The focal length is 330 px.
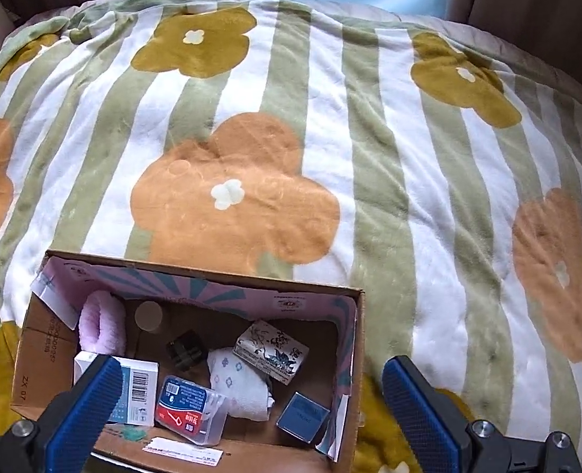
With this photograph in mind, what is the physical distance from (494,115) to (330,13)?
416 millimetres

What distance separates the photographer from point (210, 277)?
254 millimetres

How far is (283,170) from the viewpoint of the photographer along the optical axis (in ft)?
1.332

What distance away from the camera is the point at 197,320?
31.6 cm

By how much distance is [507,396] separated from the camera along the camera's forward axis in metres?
0.266

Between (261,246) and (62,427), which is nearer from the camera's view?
(62,427)

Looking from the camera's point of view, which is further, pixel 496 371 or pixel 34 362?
pixel 496 371

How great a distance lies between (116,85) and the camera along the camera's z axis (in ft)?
1.524

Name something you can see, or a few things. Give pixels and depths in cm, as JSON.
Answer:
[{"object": "printed packet", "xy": [270, 349], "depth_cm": 27.7}, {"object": "white patterned cloth", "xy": [242, 381], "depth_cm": 26.6}, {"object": "dark blue box", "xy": [302, 418], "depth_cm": 25.5}]

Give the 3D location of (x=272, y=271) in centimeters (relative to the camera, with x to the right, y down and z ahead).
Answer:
(-2.0, 3.7, 34.2)

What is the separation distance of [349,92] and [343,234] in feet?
0.860

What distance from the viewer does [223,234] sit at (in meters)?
0.361

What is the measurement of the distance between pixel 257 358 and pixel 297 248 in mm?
130

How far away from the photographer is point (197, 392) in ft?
0.815

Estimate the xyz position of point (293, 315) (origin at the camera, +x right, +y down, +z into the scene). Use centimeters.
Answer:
(0.4, 7.6, 30.8)

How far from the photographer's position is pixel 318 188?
39.2cm

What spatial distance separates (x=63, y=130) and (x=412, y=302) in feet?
1.875

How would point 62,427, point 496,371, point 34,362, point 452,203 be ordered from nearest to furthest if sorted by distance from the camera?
point 62,427
point 34,362
point 496,371
point 452,203
